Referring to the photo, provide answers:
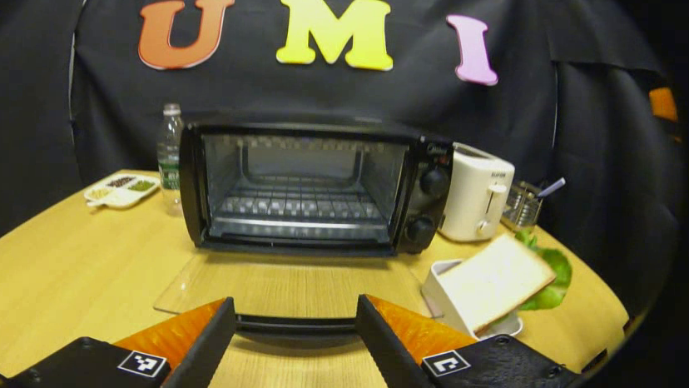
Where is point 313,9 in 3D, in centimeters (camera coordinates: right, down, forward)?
(-6.0, -60.6, 59.5)

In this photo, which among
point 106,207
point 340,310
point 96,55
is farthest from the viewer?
point 96,55

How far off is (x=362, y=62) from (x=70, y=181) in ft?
3.48

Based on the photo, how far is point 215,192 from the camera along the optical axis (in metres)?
0.35

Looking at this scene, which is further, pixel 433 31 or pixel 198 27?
pixel 433 31

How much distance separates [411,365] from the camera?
0.08m

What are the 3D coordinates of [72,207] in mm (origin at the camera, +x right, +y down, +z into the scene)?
(-570, 39, 341)

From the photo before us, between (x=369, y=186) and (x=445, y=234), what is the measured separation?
0.17m

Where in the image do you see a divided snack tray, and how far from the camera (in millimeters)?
(121, 190), 440 millimeters

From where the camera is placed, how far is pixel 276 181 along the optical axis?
51.2cm

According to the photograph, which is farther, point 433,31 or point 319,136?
point 433,31

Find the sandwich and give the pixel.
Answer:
[492, 281]

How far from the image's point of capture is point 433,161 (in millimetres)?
315

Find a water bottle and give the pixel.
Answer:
(171, 146)

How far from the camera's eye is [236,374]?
0.17 m

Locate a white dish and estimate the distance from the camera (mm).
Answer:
(445, 291), 251 mm

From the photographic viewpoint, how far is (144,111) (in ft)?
1.97

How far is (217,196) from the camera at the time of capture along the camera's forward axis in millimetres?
358

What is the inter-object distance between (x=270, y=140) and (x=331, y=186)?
25.3 centimetres

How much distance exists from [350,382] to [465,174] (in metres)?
0.36

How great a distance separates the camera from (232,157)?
0.42 m

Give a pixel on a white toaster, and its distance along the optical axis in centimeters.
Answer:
[477, 192], 39.5 centimeters

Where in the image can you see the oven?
[310, 187]
